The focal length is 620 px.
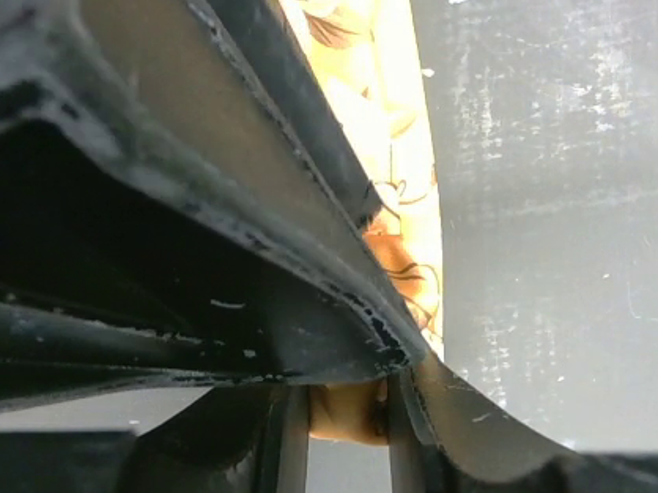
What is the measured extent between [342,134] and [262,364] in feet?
0.131

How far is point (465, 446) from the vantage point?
2.93 inches

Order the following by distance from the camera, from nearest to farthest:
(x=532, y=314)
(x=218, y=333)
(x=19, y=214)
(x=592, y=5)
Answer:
(x=19, y=214)
(x=218, y=333)
(x=592, y=5)
(x=532, y=314)

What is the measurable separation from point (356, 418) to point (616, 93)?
0.296 feet

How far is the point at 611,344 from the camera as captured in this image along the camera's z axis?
0.150 m

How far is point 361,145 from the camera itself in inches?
5.36

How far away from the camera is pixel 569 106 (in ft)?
0.443

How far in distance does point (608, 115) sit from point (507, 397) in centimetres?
7.3

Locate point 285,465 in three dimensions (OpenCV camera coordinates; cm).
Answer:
(-0.7, 3.5, 9.7)

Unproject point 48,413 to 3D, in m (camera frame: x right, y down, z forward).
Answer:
(-0.075, 0.045, 0.166)

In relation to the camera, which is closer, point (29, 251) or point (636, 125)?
point (29, 251)

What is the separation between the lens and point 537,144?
5.42 inches

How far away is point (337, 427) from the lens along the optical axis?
0.130 meters

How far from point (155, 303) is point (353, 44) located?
0.279 ft

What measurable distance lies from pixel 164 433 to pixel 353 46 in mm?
89

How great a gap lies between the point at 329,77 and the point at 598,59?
5.9 centimetres

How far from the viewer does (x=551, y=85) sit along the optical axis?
0.440 ft

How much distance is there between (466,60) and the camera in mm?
134

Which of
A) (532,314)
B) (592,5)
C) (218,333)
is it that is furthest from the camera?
(532,314)

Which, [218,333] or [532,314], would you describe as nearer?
[218,333]

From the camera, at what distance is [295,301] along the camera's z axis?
7.2 cm

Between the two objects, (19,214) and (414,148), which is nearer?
(19,214)

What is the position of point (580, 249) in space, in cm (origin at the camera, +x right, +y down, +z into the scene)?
(5.9, 0.1, 14.4)
